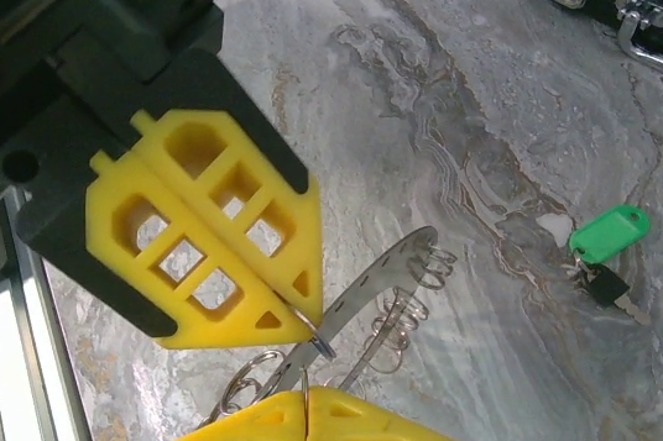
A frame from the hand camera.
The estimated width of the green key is 2.2 centimeters.
